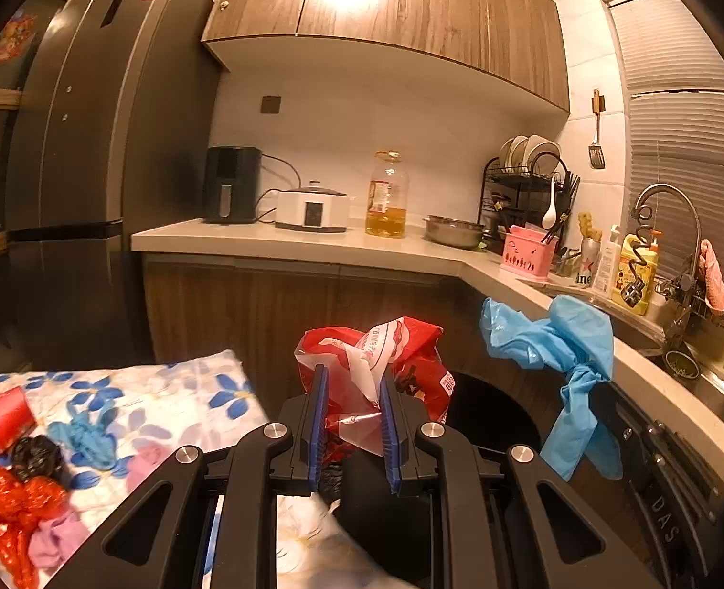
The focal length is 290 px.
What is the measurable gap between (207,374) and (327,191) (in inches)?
30.97

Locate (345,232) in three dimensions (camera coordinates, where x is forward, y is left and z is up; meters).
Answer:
(1.076, 0.062, 0.229)

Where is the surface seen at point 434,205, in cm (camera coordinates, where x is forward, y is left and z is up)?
(133.1, -34.4, 42.1)

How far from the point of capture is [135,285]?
719mm

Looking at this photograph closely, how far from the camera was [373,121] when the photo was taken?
3.874 ft

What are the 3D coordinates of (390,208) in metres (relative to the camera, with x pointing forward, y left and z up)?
(1.092, -0.109, 0.327)

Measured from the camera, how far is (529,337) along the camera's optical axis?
151 mm

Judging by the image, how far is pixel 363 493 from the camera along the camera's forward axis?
23.3 cm

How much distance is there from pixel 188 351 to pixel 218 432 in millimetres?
640

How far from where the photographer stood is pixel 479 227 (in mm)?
1127

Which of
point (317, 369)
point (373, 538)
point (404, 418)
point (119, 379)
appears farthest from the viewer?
point (119, 379)

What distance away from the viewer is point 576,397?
0.122m

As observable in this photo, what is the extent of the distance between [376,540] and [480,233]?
114.2 cm

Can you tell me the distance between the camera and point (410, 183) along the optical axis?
1286 millimetres

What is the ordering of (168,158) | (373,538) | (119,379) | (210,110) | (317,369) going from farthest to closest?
(210,110), (168,158), (119,379), (373,538), (317,369)

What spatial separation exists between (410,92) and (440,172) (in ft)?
1.393

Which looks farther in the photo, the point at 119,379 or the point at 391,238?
the point at 391,238

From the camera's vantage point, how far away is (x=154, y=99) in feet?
1.928

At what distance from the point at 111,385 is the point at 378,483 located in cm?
42.0

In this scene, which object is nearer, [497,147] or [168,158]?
[168,158]

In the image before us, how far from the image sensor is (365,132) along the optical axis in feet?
3.920

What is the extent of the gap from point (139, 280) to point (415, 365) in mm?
950

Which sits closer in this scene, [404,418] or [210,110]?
[404,418]
